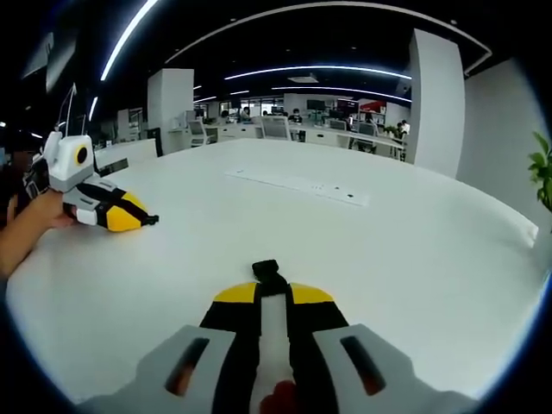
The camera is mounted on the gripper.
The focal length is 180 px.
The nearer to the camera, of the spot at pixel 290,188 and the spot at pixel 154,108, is the spot at pixel 290,188.
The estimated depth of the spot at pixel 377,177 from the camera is 15.7 inches.
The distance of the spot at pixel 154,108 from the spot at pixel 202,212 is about 199.3 inches.
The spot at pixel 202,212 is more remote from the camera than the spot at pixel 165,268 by 3.7 inches.
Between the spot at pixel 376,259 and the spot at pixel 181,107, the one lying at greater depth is the spot at pixel 181,107.
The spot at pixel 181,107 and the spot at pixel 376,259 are 202.4 inches apart.
